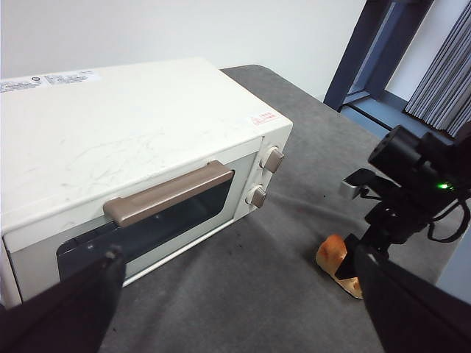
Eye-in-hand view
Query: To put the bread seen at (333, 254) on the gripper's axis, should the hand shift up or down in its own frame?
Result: down
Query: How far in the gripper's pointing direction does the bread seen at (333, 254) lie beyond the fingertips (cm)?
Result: 34.1 cm
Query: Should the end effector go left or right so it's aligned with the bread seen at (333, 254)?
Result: right
